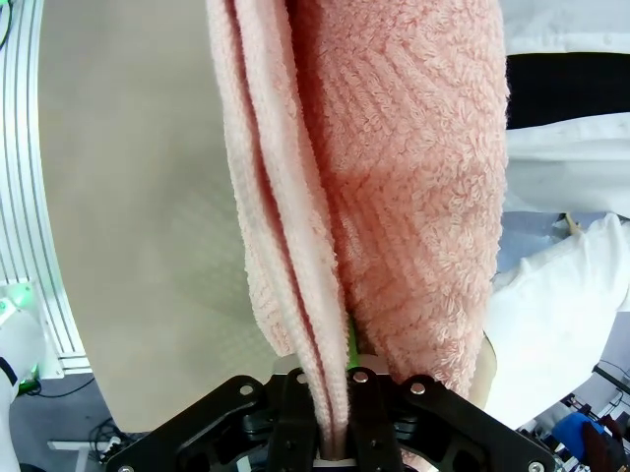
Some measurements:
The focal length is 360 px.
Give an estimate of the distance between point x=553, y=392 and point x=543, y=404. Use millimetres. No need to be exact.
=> 63 mm
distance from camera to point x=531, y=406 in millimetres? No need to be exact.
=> 1088 mm
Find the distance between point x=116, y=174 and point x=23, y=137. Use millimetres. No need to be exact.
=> 288 mm
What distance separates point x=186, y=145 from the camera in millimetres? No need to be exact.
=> 485 mm
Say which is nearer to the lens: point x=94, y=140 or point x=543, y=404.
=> point x=94, y=140
